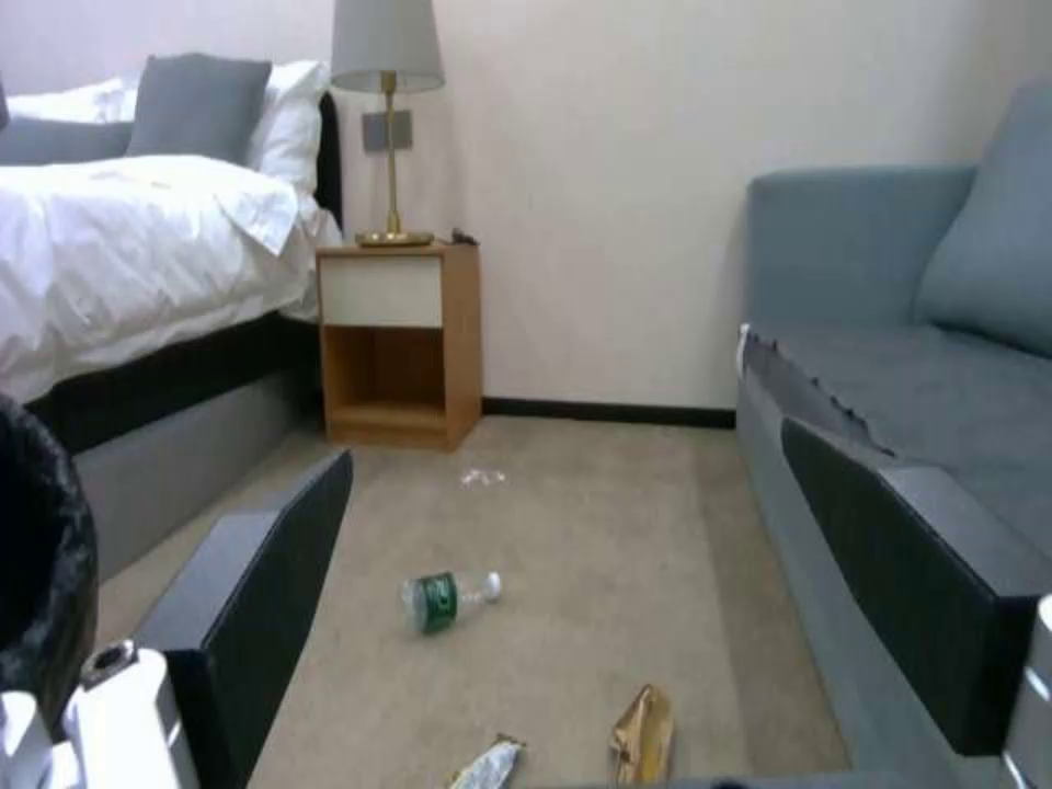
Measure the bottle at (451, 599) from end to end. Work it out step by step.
True size ≈ 16.6 cm
Edges: (406, 609), (501, 590)
Size in pixels = √((501 - 406)² + (609 - 590)²) = 97 px
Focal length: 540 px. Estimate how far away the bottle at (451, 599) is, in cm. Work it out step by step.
Depth = focal length × true size / size in pixels = 540 × 16.6 / 97 = 92.4 cm
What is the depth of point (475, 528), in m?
1.170
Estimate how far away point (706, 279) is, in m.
1.627
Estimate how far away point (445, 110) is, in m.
1.714
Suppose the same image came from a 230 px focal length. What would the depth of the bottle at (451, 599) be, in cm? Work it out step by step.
Depth = focal length × true size / size in pixels = 230 × 16.6 / 97 = 39.4 cm
